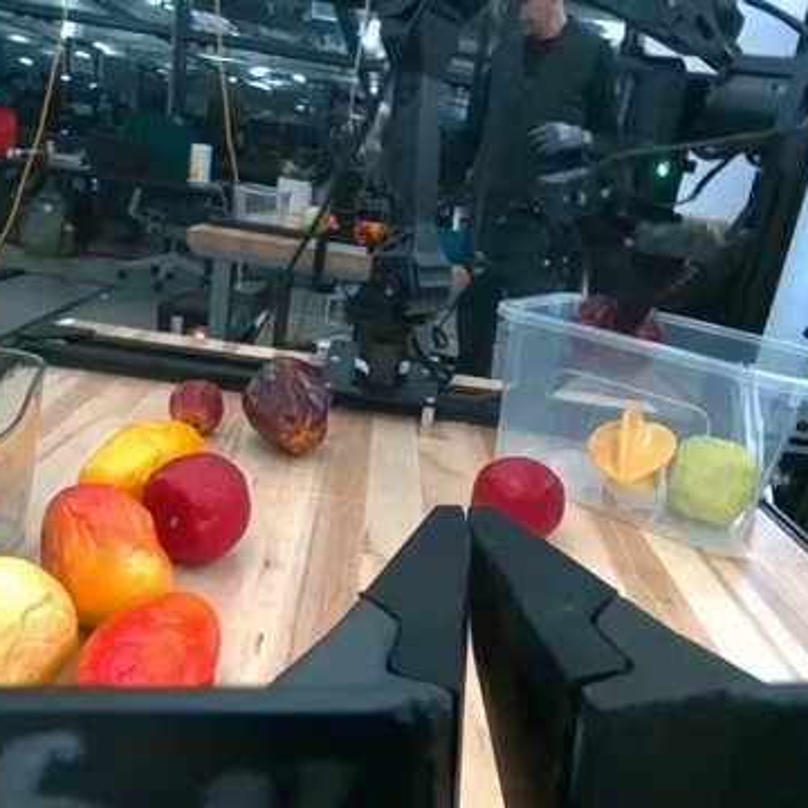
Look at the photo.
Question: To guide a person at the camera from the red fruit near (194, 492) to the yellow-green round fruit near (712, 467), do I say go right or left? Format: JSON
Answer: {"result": "right"}

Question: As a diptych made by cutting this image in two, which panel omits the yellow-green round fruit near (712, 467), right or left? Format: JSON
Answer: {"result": "left"}

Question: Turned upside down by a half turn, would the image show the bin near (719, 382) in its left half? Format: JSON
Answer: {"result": "yes"}

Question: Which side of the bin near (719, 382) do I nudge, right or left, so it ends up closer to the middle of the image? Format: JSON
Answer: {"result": "right"}

